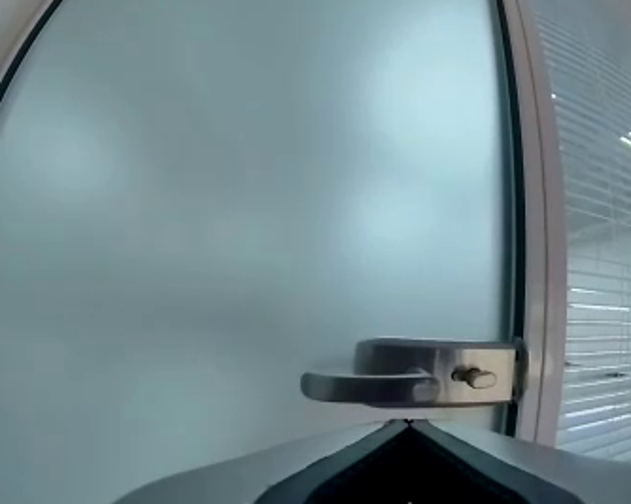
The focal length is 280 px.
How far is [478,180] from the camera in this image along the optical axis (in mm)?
312

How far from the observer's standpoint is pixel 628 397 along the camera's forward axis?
217 millimetres

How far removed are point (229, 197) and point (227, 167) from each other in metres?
0.037

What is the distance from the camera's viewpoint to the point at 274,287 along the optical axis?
1.000 ft

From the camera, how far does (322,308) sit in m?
0.298

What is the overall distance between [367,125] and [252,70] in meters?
0.170

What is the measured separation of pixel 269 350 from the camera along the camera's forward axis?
0.967 feet

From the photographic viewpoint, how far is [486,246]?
296 millimetres

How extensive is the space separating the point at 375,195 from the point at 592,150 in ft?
1.158

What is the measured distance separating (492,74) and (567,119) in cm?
13.6

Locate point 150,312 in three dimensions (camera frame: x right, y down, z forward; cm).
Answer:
(-18.5, 6.2, 31.1)

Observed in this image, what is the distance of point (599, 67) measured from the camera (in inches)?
12.56

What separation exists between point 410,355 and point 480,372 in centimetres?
7.6

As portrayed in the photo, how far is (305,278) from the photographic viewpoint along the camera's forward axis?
0.305 metres

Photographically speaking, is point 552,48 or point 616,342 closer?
point 616,342

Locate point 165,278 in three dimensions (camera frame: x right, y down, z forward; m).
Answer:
(-0.166, 0.026, 0.316)

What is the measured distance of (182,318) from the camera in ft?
1.009

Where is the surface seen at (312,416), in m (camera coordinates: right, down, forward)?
(-0.010, 0.172, 0.279)

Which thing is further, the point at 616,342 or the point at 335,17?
the point at 335,17

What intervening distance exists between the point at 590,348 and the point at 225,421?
0.457 metres
